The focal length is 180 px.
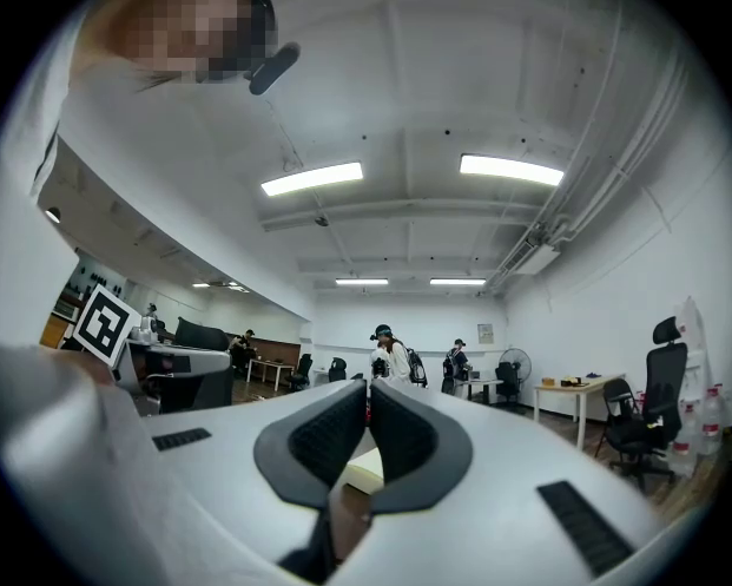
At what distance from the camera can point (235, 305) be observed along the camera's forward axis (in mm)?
5920

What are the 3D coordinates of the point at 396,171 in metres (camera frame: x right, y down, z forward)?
(0.434, -1.744, 2.241)

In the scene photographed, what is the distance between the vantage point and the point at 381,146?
1929 millimetres

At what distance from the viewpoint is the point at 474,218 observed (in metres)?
2.419

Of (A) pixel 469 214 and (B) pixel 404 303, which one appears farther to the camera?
(B) pixel 404 303

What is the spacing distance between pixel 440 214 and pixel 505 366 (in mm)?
3717

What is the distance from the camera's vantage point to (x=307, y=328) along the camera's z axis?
5110 millimetres

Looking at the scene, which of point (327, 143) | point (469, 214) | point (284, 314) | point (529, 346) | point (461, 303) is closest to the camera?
point (327, 143)

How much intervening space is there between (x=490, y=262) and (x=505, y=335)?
6.708 ft

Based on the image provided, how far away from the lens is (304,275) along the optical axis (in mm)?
4551

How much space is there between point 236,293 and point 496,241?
27.350 feet

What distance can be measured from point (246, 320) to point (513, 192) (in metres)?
7.787

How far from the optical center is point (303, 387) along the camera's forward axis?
442.3 cm

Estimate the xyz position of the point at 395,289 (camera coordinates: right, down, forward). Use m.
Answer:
(0.793, -0.095, 4.729)

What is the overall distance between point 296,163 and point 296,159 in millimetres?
42

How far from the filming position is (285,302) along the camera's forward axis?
4.082 metres

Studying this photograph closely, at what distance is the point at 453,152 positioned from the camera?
6.013 feet

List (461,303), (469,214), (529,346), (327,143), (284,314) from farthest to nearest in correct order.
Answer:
(284,314) → (461,303) → (529,346) → (469,214) → (327,143)

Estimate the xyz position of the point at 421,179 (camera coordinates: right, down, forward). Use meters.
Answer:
(0.811, -1.670, 2.297)

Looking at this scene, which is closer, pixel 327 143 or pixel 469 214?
pixel 327 143

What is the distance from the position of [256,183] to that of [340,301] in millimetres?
3701

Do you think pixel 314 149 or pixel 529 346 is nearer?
pixel 314 149

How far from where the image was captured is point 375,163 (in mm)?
2159
